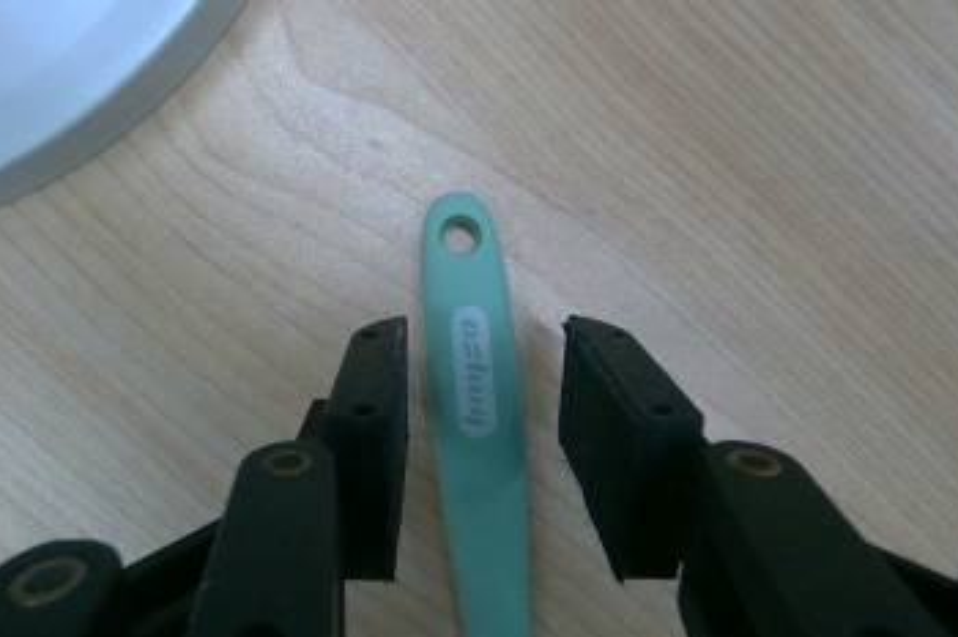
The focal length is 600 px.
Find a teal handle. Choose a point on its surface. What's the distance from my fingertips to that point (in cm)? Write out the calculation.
Where the fingertips would meet: at (484, 362), depth: about 11.2 cm
Teal handle: at (472, 356), depth: about 11.2 cm
Ahead = object depth - fingertip depth = 11.2 - 11.2 = 0.0 cm
Right of the fingertips: about -0.2 cm
Down from the fingertips: about -0.1 cm
Total distance = sqrt(ahead^2 + right^2 + down^2) = sqrt(0.0^2 + (-0.2)^2 + (-0.1)^2) = 0.2 cm
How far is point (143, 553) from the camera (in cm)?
11.8
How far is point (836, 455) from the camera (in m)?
0.12
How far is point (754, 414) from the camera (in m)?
0.12
